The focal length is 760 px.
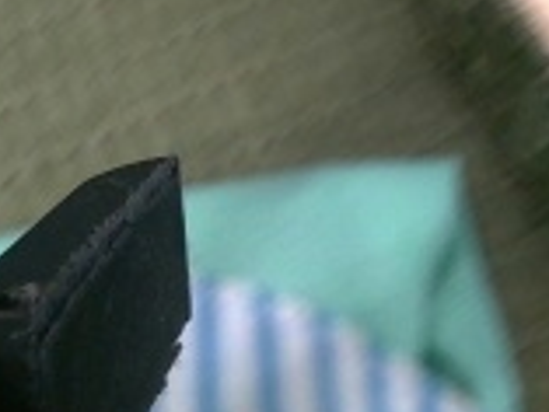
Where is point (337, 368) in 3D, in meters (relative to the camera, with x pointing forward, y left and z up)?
(0.193, -0.016, -0.041)

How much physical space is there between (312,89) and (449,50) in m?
0.047

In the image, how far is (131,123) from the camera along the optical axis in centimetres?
25.6

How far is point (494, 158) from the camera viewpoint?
23.7 cm

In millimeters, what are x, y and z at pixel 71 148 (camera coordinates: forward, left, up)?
(255, 63, 19)

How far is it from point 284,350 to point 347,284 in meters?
0.023

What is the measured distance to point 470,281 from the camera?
21.6 cm

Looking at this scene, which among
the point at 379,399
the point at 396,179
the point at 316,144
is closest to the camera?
the point at 379,399

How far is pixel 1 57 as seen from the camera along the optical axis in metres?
0.270

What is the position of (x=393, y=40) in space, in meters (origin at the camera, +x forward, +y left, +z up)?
(0.256, -0.041, 0.057)

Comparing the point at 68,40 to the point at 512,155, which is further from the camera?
the point at 68,40

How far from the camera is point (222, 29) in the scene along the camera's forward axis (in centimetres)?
26.6

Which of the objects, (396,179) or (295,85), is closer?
(396,179)

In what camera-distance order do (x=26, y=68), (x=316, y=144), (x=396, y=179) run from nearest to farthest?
(x=396, y=179) → (x=316, y=144) → (x=26, y=68)

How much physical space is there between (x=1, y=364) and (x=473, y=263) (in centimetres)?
17.3

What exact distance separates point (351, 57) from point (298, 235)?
0.080 m

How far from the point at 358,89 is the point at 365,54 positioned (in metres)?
0.014

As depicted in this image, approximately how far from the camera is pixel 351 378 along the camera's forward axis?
0.192m

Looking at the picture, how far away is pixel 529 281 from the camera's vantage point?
0.223 m

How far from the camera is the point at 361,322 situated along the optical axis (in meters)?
0.198

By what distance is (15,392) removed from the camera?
0.068 metres
